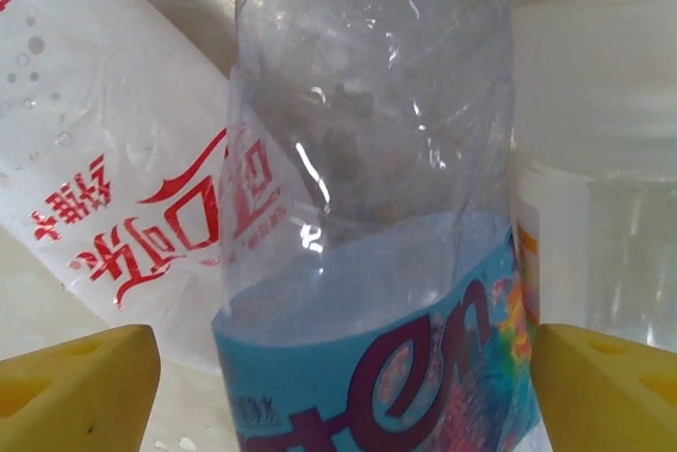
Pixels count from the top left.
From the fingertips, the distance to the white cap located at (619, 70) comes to 4.4 in.
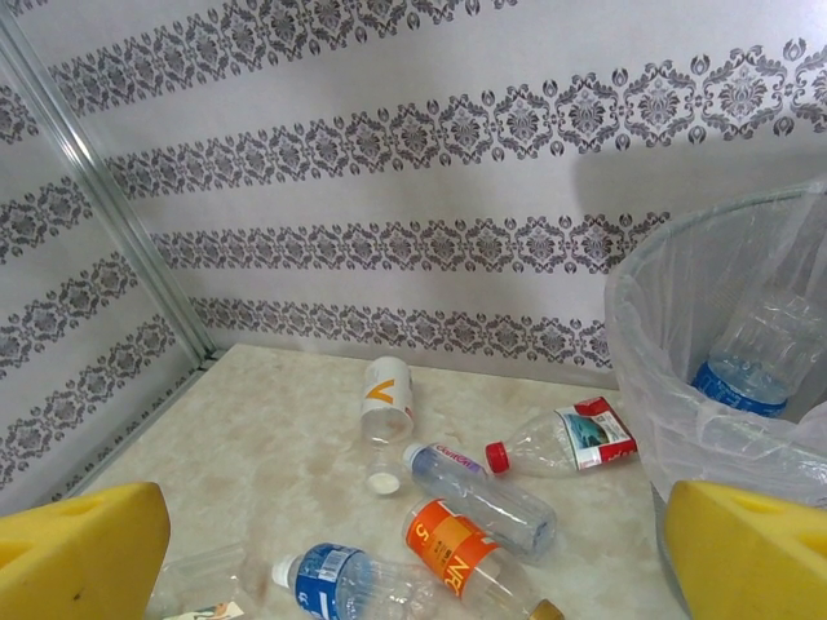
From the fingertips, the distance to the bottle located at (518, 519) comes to 16.8 in.
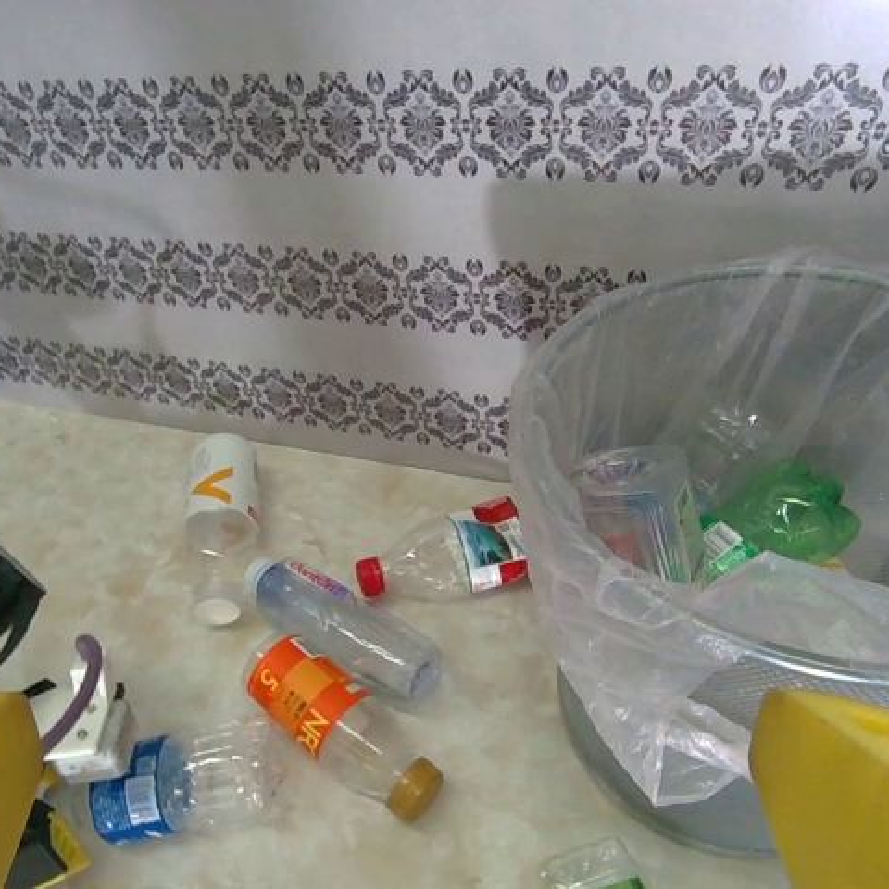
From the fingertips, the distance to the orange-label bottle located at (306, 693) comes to 17.3 in.
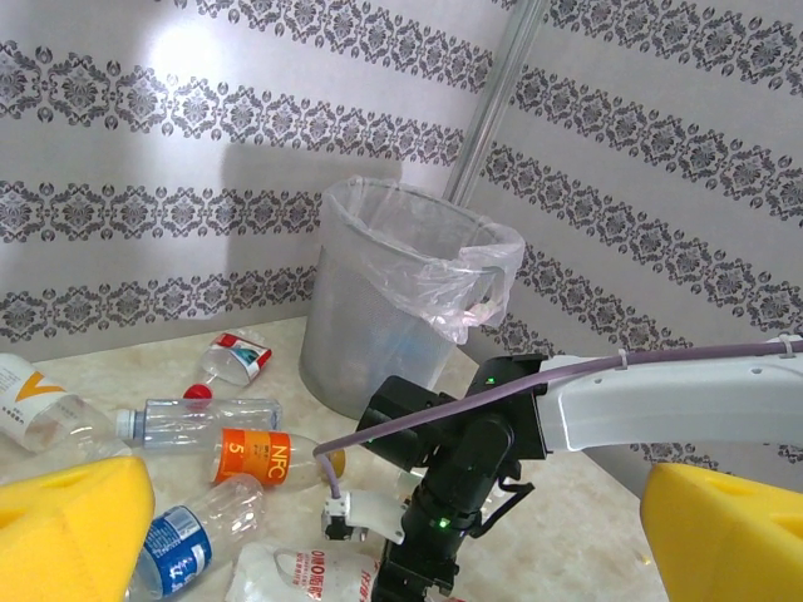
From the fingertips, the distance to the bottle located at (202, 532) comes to 16.5 in.
